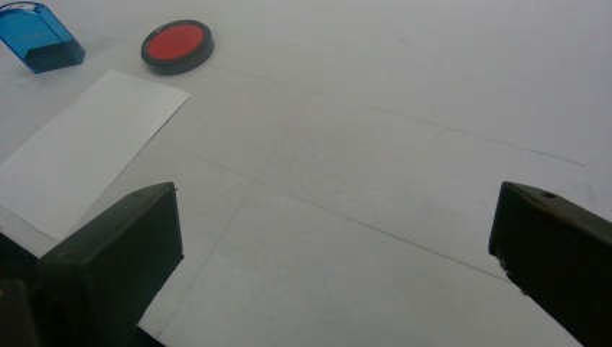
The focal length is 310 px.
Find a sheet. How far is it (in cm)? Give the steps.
Location: (85, 146)
Opposite edges: (19, 216), (142, 78)
Apparent span = sqrt((142 - 19)^2 + (216 - 78)^2) = 185 px
True span ≈ 14.7 cm
Distance = focal length * true span / apparent span = 310 * 14.7 / 185 = 24.6 cm
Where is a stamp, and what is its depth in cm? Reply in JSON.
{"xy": [38, 38], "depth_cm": 29.2}
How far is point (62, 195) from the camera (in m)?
0.230
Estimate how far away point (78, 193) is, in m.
0.230
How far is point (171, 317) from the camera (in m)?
0.175
